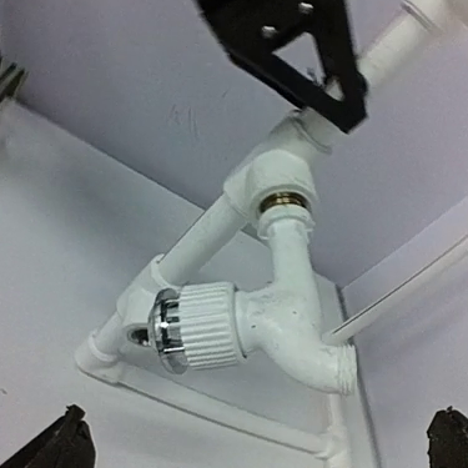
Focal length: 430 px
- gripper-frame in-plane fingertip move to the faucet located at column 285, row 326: 0.9 centimeters to the right, then 2.5 centimeters down.
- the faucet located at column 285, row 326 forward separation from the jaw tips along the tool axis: 7.4 centimeters.
